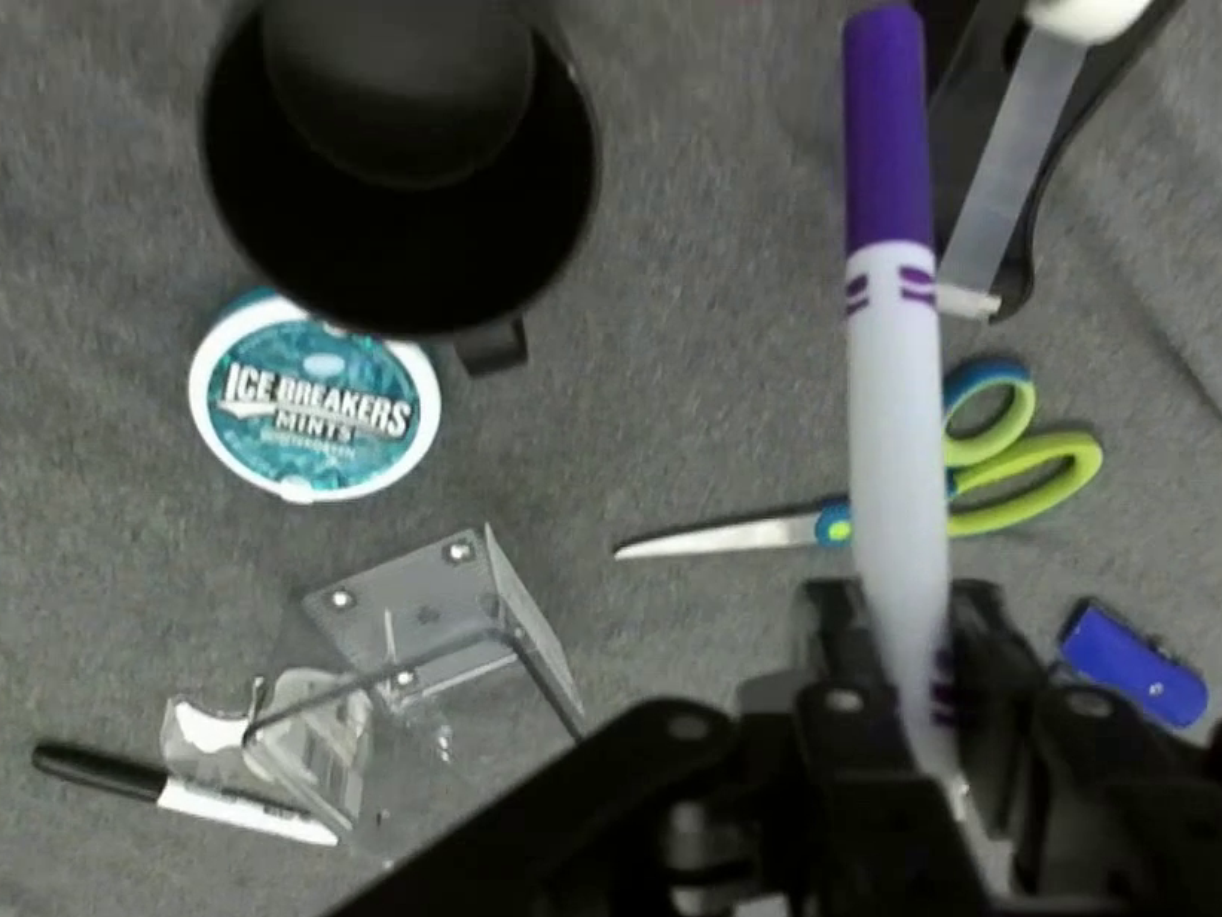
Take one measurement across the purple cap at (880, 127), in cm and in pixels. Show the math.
Actual span ≈ 1.4 cm
Edges: (844, 129), (927, 125)
Span in pixels = sqrt((927 - 844)^2 + (129 - 125)^2) = 83 px
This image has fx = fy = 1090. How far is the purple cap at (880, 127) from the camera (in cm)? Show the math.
Depth = focal length * actual span / span in pixels = 1090 * 1.4 / 83 = 18.4 cm
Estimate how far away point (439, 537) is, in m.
0.426
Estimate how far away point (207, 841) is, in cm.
51.5
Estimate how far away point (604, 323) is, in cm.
38.0
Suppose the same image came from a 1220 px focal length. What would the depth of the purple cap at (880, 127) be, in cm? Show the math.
Depth = focal length * actual span / span in pixels = 1220 * 1.4 / 83 = 20.6 cm
